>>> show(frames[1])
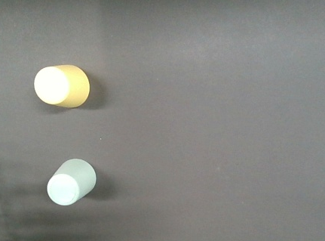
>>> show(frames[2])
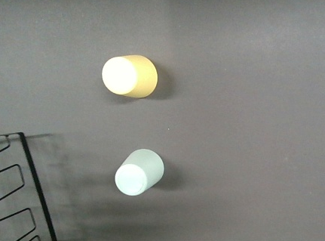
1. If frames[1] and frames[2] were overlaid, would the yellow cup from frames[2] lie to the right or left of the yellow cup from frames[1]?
right
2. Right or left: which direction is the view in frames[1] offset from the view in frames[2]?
right
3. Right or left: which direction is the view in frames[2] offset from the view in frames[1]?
left
